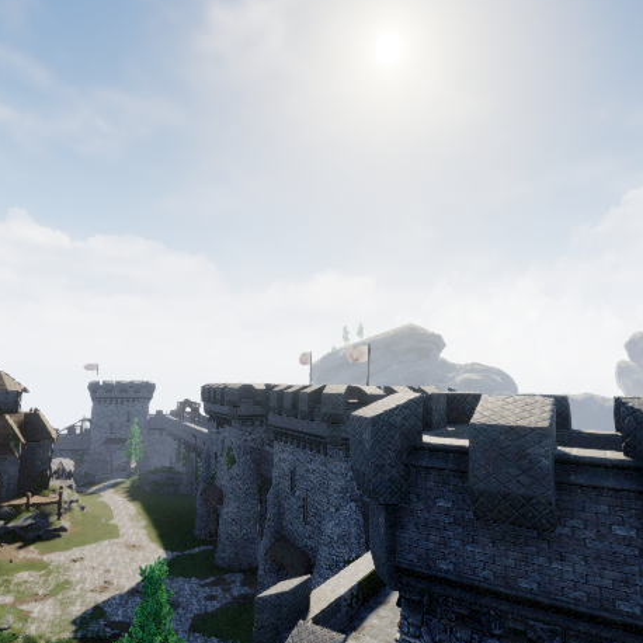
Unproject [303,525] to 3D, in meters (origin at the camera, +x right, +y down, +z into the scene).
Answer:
(-1.23, 14.10, 30.00)

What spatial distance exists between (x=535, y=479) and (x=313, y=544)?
2435 centimetres

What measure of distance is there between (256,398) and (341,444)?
19458mm

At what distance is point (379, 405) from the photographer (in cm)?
1031

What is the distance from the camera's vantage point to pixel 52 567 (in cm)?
3939

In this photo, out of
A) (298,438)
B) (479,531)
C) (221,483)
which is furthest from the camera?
(221,483)

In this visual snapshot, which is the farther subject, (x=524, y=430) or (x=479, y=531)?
(x=479, y=531)

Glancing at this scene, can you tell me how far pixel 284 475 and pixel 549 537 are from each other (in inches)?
1079

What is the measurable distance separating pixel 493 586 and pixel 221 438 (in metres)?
42.8

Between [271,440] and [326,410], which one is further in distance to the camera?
[271,440]

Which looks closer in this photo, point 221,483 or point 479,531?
point 479,531

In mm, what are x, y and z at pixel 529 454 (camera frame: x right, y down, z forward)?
(3648, 2380, 7901)

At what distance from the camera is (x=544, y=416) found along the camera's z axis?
824 cm

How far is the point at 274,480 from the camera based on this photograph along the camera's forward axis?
3469 centimetres

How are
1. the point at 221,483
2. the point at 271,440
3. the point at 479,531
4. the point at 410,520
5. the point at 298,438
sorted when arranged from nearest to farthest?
1. the point at 479,531
2. the point at 410,520
3. the point at 298,438
4. the point at 221,483
5. the point at 271,440

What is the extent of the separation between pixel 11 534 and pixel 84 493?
2477 centimetres

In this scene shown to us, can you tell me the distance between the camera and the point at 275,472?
34.7 metres

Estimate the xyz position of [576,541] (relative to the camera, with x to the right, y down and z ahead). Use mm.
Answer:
(4433, 3882, 7808)

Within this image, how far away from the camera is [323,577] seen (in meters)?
26.1

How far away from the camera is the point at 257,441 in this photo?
45.5 meters

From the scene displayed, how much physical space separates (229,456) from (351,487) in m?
21.0

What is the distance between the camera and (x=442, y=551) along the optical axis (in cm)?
890

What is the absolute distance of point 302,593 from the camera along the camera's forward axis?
13543mm
